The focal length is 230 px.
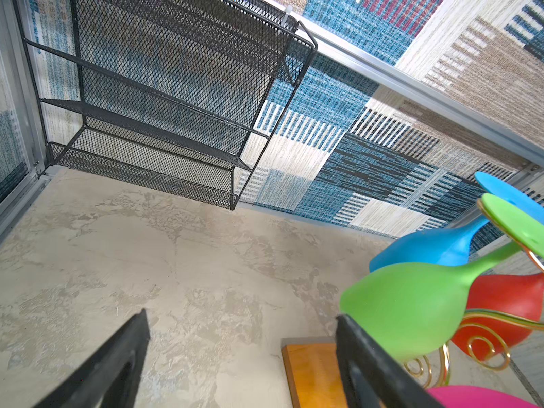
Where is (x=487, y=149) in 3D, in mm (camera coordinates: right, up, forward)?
(554, 135, 680)

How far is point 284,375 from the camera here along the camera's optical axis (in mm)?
382

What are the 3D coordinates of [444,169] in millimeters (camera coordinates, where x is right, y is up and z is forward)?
(474, 92, 709)

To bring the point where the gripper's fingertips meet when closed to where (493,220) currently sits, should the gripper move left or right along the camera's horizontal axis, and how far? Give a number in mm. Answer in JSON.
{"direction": "right", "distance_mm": 167}

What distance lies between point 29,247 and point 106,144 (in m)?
0.213

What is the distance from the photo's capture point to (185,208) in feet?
1.655

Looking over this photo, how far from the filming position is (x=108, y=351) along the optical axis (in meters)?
0.068

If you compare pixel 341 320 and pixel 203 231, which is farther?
pixel 203 231

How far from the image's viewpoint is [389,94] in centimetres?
52.1

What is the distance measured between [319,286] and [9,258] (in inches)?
22.05

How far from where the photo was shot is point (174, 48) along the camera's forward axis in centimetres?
37.5

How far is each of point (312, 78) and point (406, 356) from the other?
0.438m

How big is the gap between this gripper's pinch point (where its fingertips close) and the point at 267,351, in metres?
0.348

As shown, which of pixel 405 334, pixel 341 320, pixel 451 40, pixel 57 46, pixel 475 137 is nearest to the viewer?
pixel 341 320

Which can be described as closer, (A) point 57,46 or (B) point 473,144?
(A) point 57,46

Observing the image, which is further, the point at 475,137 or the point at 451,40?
the point at 475,137

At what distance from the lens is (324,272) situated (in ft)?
1.911

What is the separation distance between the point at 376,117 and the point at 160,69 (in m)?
0.469

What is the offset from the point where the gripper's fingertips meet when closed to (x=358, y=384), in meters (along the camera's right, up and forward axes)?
(0.043, -0.010, -0.008)

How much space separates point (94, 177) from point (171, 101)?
23.7 centimetres

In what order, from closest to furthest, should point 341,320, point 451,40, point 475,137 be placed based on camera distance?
point 341,320, point 451,40, point 475,137

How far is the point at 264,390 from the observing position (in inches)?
13.88

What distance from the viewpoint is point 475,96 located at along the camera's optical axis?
559mm

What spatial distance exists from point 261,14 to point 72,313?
49.4 centimetres

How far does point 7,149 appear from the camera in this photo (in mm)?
356

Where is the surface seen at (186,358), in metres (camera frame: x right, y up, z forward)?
(-0.127, -0.212, 0.326)

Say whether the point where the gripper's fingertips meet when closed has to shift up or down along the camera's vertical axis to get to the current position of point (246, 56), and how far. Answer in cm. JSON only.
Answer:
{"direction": "up", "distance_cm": 28.6}
